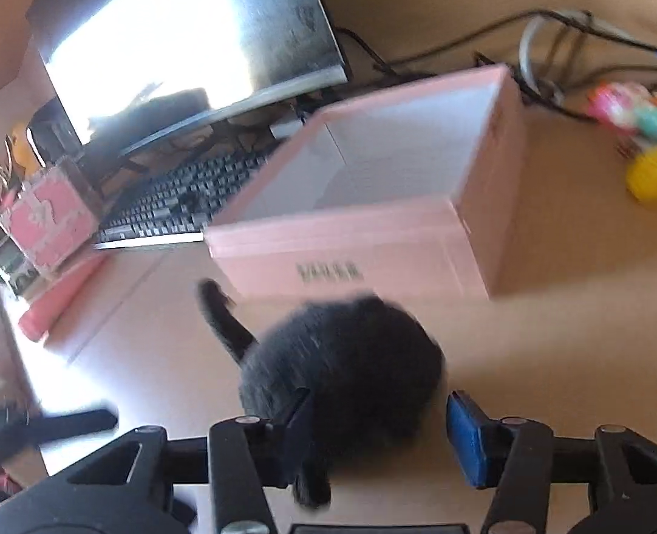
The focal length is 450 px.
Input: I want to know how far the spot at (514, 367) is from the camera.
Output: about 0.201 metres
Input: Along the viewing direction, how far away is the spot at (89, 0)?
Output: about 0.554 metres
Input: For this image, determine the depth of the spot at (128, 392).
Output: about 0.349 metres
